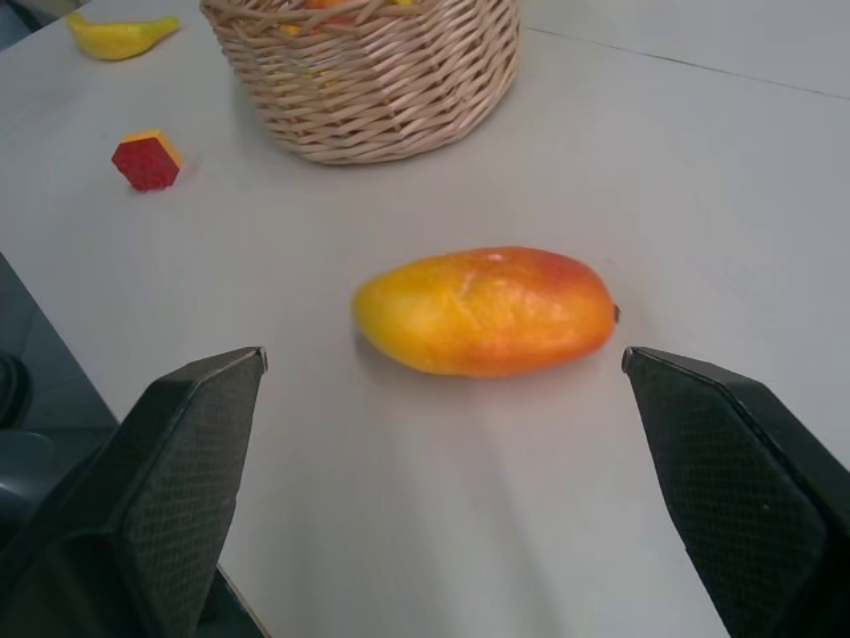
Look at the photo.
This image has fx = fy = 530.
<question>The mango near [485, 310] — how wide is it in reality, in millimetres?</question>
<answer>52 millimetres</answer>
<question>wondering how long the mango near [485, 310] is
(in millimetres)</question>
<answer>105 millimetres</answer>
